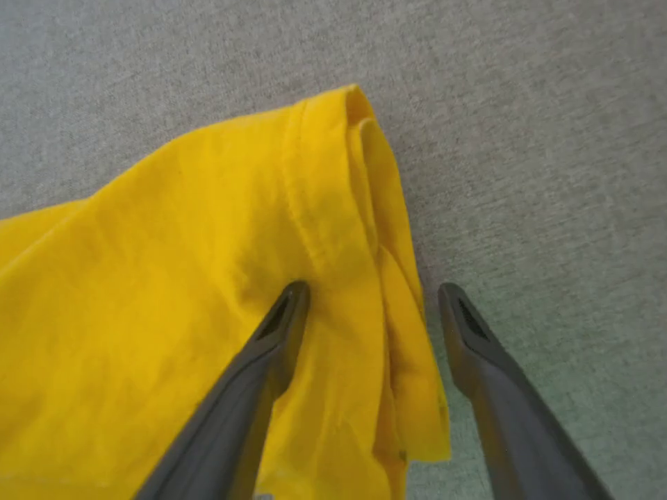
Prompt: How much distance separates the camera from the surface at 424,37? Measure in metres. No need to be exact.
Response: 0.11 metres

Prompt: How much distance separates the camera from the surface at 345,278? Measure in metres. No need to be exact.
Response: 0.10 metres

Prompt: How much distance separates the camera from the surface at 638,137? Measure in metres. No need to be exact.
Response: 0.09 metres

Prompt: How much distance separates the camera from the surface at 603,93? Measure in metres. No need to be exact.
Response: 0.09 metres

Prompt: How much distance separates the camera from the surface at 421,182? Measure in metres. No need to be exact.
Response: 0.11 metres

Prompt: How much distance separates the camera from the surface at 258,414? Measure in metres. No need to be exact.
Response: 0.07 metres

